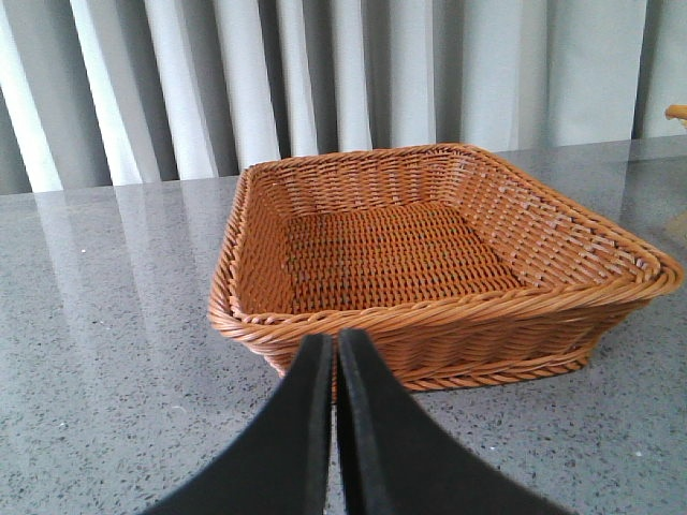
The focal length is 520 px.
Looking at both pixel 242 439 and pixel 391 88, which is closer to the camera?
pixel 242 439

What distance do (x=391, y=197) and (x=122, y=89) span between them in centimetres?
40.3

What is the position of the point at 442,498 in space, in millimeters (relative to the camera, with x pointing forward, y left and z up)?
(61, -11, -30)

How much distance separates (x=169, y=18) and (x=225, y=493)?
2.312 feet

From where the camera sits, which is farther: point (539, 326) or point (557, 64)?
point (557, 64)

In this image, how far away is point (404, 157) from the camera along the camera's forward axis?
1.793 feet

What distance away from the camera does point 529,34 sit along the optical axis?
708 millimetres

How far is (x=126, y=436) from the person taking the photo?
27.7 cm

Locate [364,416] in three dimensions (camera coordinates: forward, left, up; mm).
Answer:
(79, -3, -27)

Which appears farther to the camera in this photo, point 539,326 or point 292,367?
point 539,326

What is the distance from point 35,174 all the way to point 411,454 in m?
0.80

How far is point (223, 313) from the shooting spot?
0.25 m

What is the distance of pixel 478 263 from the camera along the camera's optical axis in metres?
0.41

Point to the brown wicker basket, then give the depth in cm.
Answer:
(451,312), 23.9 cm

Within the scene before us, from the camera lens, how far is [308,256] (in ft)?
1.47

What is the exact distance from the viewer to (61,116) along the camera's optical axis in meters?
0.72

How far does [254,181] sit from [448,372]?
0.28 meters

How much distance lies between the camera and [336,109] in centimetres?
76.4
